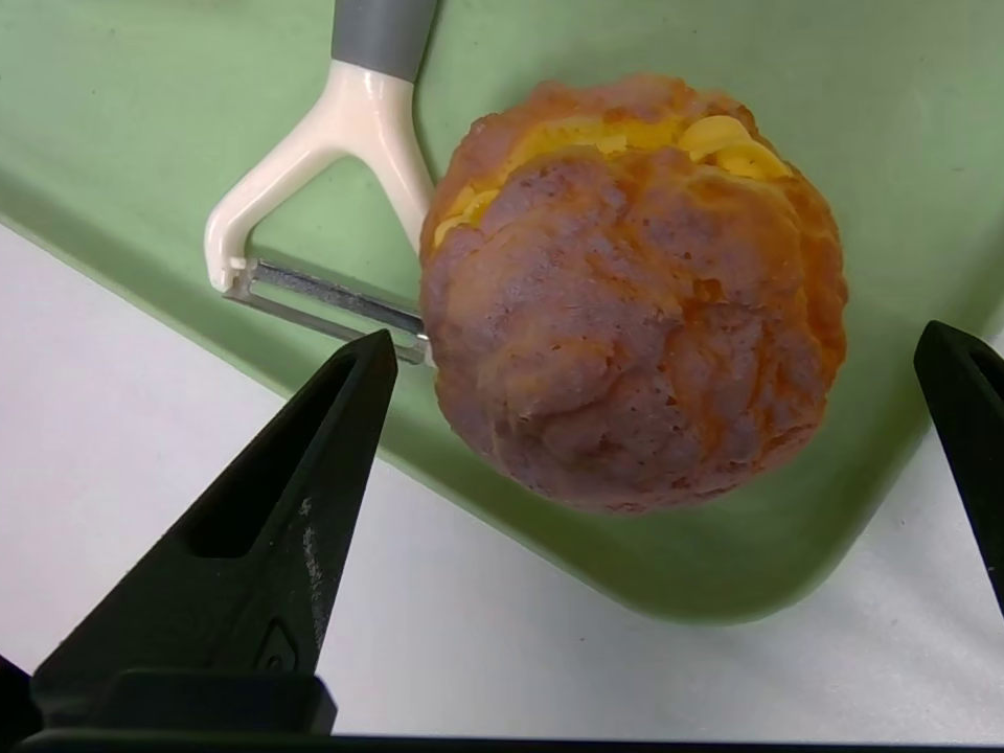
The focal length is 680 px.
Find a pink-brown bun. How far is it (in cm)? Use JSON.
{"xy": [641, 293], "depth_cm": 9.3}
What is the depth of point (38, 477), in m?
0.19
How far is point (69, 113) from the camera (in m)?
0.17
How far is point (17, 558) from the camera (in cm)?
20.0
